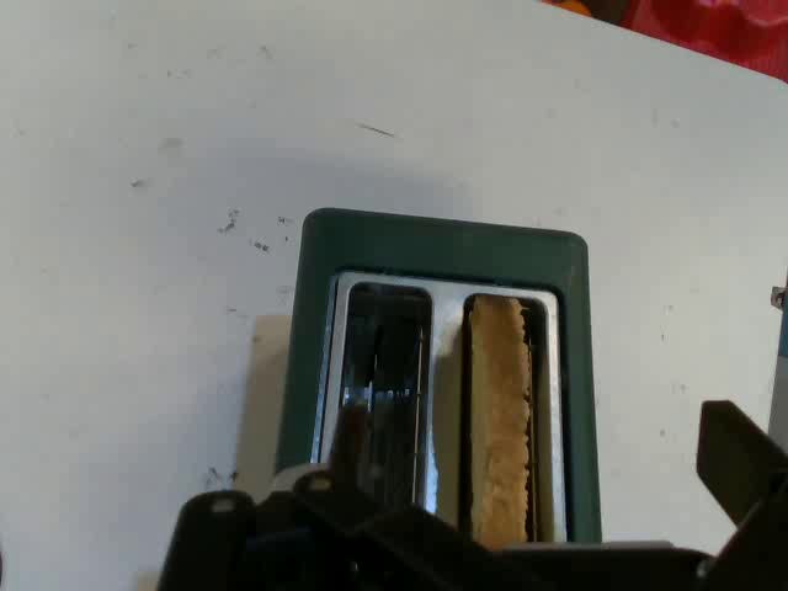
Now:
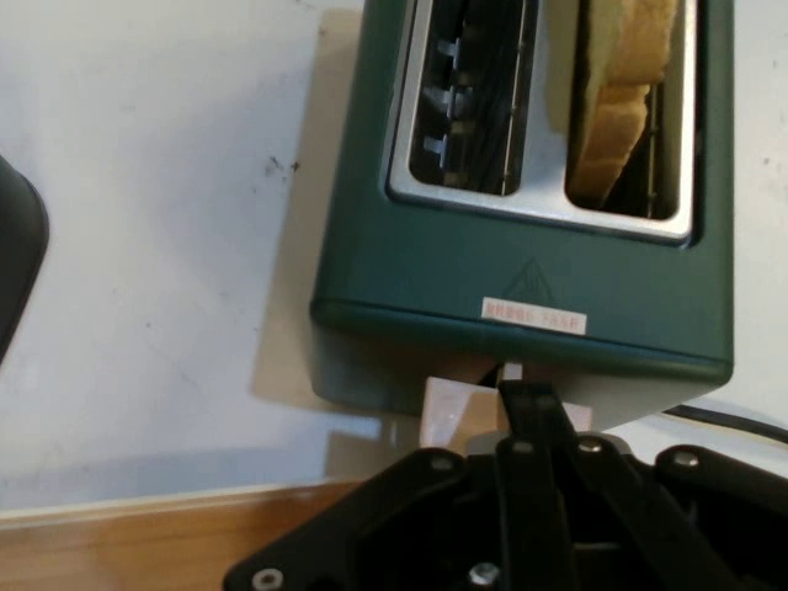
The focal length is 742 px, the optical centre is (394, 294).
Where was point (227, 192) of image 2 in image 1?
[169, 511]
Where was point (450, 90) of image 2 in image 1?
[368, 431]
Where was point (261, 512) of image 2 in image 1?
out of view
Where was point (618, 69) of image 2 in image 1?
[489, 541]
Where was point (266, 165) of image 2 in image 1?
[206, 477]
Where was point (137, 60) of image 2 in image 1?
[82, 384]
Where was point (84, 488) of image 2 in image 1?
out of view
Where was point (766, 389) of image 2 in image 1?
out of view
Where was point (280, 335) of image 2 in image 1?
out of view
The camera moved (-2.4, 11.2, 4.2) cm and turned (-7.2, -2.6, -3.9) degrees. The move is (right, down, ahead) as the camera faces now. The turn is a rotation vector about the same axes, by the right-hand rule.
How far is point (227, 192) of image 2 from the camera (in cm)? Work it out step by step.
Match in image 1: (169, 511)
Lens distortion: small
With the camera's turn undone = (169, 511) rotated by (7.2, 2.6, 3.9) degrees = (200, 397)
Parallax in y = 397 - 192 = 205 px
Pixels from centre = 397 - 294 = 103 px
Depth = (focal length · move down - pixels from centre · move ahead) / parallax = (742 · 11.2 - 103 · 4.2) / 205 = (8310.4 - 432.6) / 205 = 7877.8 / 205 = 38.4 cm
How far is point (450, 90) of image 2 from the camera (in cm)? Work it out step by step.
Match in image 1: (368, 431)
Lens distortion: small
With the camera's turn undone = (368, 431) rotated by (7.2, 2.6, 3.9) degrees = (396, 335)
Parallax in y = 335 - 90 = 245 px
Pixels from centre = 335 - 294 = 41 px
Depth = (focal length · move down - pixels from centre · move ahead) / parallax = (742 · 11.2 - 41 · 4.2) / 245 = (8310.4 - 172.2) / 245 = 8138.2 / 245 = 33.2 cm
